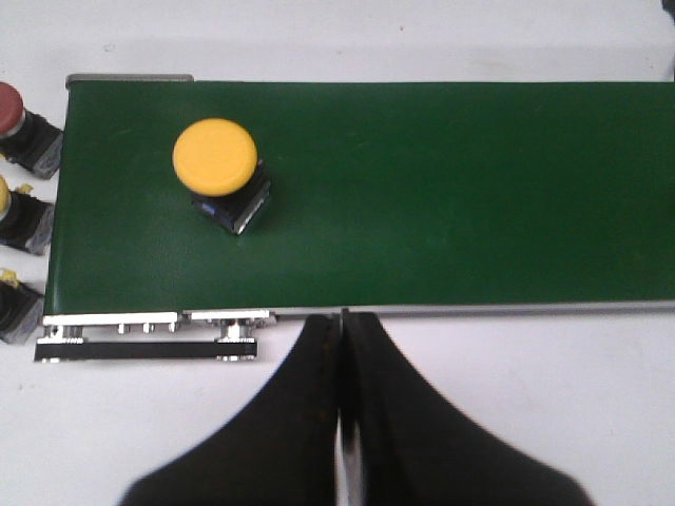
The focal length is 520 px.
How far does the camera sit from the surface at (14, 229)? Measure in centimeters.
33.1 centimeters

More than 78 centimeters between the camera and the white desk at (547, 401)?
No

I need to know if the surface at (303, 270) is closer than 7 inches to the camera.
No

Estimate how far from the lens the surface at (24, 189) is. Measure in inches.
13.4 inches

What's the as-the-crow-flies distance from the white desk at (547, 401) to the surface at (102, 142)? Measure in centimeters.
33.8 centimeters

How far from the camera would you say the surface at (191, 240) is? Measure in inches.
12.0 inches

